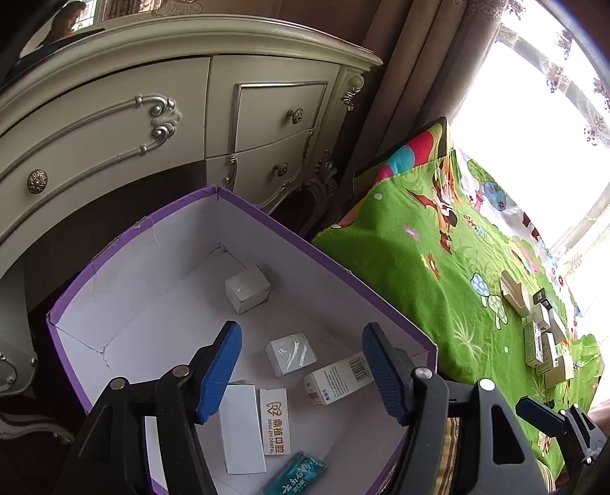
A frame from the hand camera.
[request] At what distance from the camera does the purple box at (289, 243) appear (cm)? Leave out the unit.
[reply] 23.4
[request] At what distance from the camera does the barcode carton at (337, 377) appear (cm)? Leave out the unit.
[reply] 22.9
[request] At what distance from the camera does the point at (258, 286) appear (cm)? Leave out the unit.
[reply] 26.8
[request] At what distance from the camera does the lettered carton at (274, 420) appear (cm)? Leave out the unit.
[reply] 20.8
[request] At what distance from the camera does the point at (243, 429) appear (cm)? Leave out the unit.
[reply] 15.9
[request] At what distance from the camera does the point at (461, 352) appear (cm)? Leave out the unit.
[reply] 19.5
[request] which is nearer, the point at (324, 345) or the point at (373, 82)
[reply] point at (324, 345)
